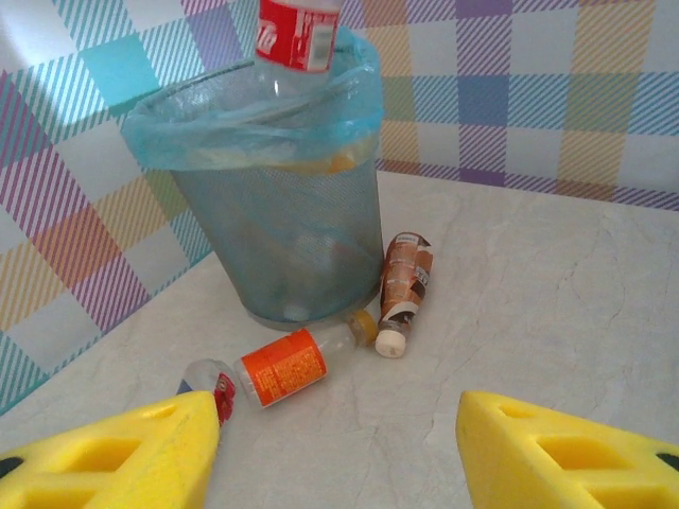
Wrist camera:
Operator: How far back from the red label at x=299, y=32 is the orange-labelled bottle at x=278, y=368 along the optical axis?
(a) 10.5 cm
(b) 5.4 cm
Robot: a
Operator: Estimate how far from the lens point x=205, y=450 is.
(a) 4.4 cm
(b) 2.3 cm
(c) 8.6 cm
Robot: c
Operator: depth from camera for point x=397, y=203
(a) 35.3 cm
(b) 73.3 cm
Robot: b
Operator: ok so point x=119, y=274 and point x=47, y=205, which one is further away from the camera in this shot
(a) point x=47, y=205
(b) point x=119, y=274
Robot: b
Operator: Depth check: which is nearer the camera, point x=393, y=283 or point x=202, y=288?
(a) point x=202, y=288
(b) point x=393, y=283
Robot: b
Operator: Looking at this photo, what's the depth of point x=568, y=436?
(a) 7.0 cm
(b) 12.6 cm
(c) 2.1 cm
(d) 3.8 cm
Robot: a
